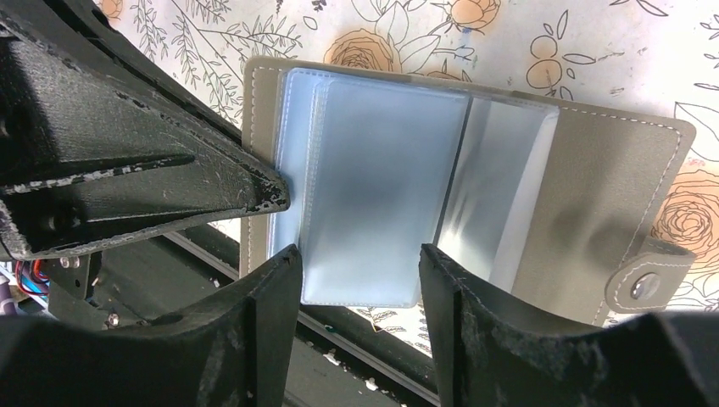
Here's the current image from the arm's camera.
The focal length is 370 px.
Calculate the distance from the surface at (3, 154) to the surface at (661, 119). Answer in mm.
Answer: approximately 200mm
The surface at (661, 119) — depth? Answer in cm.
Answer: approximately 12.2cm
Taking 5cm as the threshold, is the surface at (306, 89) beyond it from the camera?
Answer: yes
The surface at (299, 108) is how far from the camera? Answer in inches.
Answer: approximately 4.8in
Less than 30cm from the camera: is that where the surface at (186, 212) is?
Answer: yes
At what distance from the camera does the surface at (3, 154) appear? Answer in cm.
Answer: approximately 9.9cm
